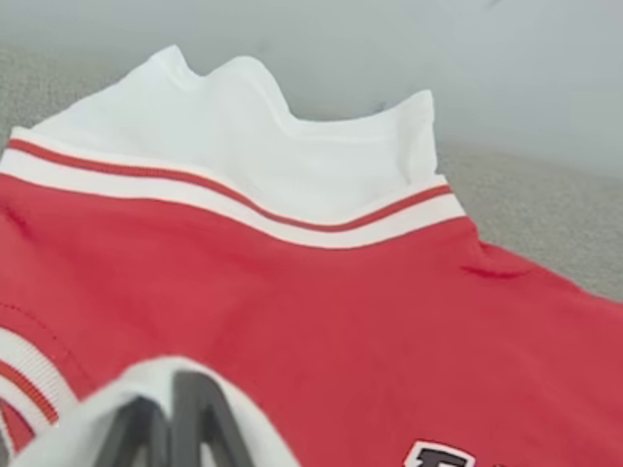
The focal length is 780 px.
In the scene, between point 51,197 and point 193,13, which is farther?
point 193,13

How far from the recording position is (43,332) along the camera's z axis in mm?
178

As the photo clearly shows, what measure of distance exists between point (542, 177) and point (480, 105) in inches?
6.46

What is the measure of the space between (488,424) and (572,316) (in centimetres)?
6.3

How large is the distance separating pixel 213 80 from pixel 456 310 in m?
0.12

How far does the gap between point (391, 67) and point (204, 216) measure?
0.938 feet

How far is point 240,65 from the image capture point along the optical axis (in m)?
0.30

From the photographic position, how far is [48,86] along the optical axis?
0.27 m

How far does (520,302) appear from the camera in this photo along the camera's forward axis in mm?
271

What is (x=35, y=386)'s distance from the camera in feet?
0.54

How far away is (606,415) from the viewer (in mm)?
255

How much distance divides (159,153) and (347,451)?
0.10 metres

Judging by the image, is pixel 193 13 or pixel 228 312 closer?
pixel 228 312

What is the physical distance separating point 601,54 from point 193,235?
0.36m

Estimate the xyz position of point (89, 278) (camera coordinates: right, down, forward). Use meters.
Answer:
(-0.058, 0.012, 0.198)

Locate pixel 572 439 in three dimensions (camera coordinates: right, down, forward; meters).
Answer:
(0.076, 0.061, 0.243)

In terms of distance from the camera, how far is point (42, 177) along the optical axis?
210 mm

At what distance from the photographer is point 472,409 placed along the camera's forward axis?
233 millimetres

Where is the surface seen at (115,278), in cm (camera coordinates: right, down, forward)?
(-5.2, 1.2, 20.0)

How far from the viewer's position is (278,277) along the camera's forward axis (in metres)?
0.23
